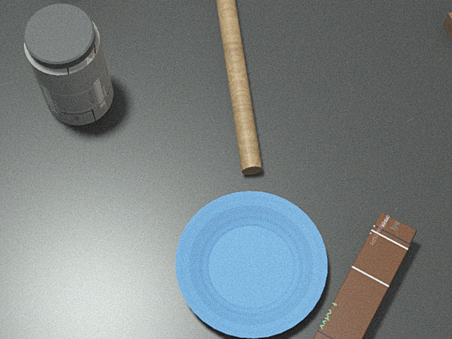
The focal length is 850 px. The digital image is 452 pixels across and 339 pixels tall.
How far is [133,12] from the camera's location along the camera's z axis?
43.52 inches

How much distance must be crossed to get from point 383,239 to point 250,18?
1.135 ft

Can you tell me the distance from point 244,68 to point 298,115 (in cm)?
8.9

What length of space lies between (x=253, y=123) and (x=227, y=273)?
185 millimetres

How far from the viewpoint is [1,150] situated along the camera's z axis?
40.51 inches

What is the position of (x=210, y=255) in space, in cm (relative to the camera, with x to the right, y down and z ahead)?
(-1.8, 9.9, 97.4)

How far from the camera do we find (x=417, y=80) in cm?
106.8

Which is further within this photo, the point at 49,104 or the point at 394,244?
the point at 49,104

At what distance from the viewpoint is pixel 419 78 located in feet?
3.506

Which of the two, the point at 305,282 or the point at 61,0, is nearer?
the point at 305,282

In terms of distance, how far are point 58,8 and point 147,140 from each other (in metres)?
0.197

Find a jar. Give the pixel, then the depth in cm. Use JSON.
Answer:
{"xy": [68, 63], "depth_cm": 90.8}

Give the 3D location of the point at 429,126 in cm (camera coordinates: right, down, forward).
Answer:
(25.1, -5.4, 104.3)

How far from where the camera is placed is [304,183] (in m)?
1.013

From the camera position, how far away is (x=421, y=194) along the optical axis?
1008mm

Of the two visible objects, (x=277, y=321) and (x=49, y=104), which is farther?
(x=49, y=104)

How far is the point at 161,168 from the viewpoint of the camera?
1020 millimetres

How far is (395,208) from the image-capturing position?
1.001 meters
